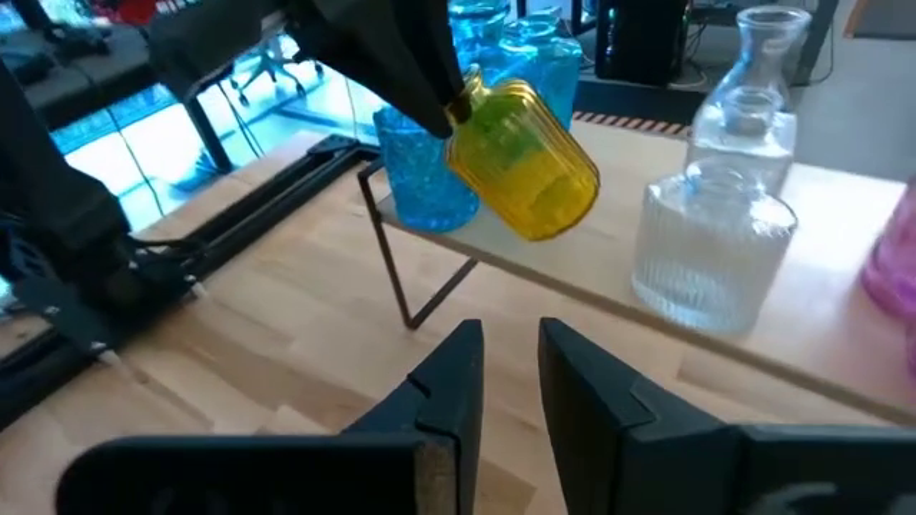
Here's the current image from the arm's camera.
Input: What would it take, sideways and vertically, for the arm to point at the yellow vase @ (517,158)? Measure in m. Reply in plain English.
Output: Pointing the fingers straight at the yellow vase @ (517,158) calls for a shift of 0.015 m right and 0.020 m up.
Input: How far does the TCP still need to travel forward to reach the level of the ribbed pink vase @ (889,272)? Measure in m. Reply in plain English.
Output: The gripper's remaining advance to be level with the ribbed pink vase @ (889,272) is 0.126 m.
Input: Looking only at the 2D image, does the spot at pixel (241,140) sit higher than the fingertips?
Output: Yes.
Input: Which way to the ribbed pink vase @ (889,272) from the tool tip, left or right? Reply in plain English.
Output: Compared with the jaws, the ribbed pink vase @ (889,272) is off to the right.
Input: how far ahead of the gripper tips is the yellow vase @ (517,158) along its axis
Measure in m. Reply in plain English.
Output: The fingertips would come level with the yellow vase @ (517,158) after a forward move of 0.144 m.
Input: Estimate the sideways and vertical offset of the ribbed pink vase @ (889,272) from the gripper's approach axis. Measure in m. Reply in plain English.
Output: To center the ribbed pink vase @ (889,272) on the tool axis, the gripper moves 0.209 m right and 0.036 m down.
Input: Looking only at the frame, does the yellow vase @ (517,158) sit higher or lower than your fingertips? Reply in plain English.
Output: In the frame, the yellow vase @ (517,158) appears higher than the fingertips.
